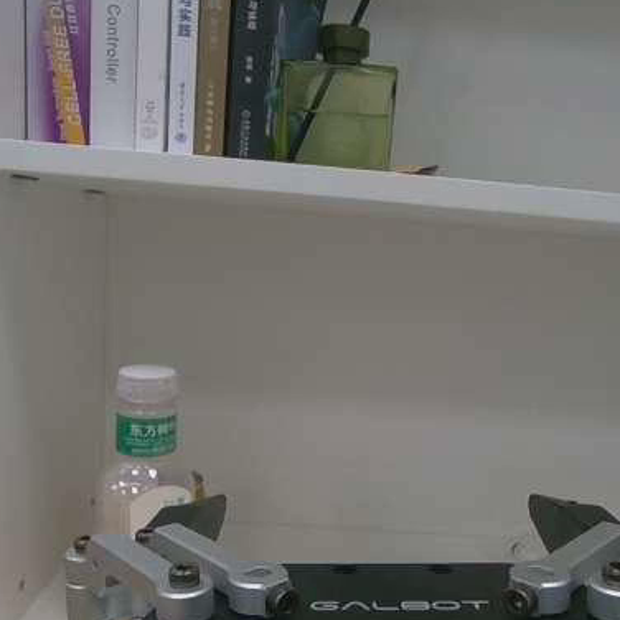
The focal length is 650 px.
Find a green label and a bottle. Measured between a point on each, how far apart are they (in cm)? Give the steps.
Green label: pixel (139, 436), depth ≈ 43.7 cm
Bottle: pixel (333, 101), depth ≈ 49.8 cm
Gap in the image plane ≈ 28.1 cm
Depth gap = 49.8 − 43.7 = 6.1 cm
Total distance = √(gap in the image plane² + depth gap²) = √(28.1² + 6.1²) = 28.8 cm
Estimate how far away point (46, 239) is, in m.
0.492
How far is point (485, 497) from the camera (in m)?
0.693
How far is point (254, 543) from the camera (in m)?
0.648
